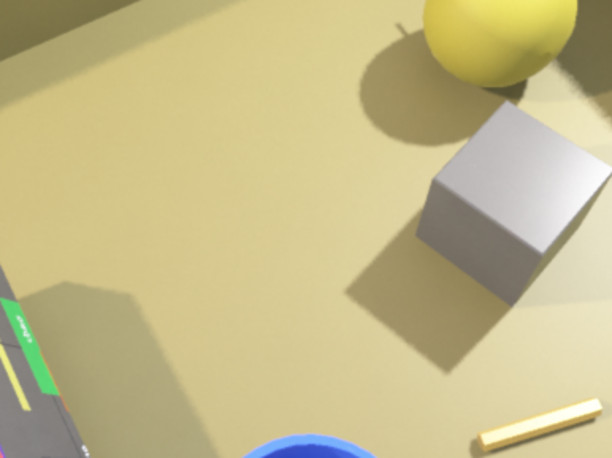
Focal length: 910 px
Question: The cube near column 511, row 202 — depth?
Answer: About 0.430 m.

Question: Give the 3D distance separating point column 309, row 455 and point column 279, row 146.
Answer: About 0.238 m.

Question: What's the distance from my viewpoint to point column 609, row 317?
Answer: About 0.472 m.

Question: depth from camera for point column 368, row 431
Answer: About 0.440 m.

Question: From the camera, how far is point column 227, row 205?
Answer: About 0.494 m.

